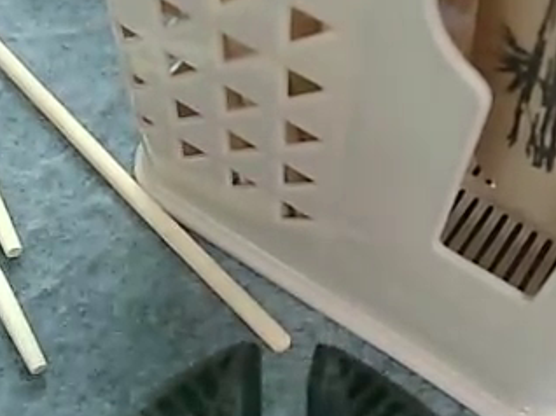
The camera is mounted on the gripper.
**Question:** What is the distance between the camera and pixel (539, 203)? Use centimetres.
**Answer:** Looks like 13.8 centimetres.

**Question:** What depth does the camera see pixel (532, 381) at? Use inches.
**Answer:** Pixel (532, 381) sits about 7.0 inches away.

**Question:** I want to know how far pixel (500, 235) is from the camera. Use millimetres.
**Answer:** About 161 millimetres.

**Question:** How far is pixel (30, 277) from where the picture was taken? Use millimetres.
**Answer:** 214 millimetres, roughly.

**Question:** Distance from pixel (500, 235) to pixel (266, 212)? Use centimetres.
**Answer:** It's about 6.0 centimetres.

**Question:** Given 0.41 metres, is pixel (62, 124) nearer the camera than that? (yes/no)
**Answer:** Yes.

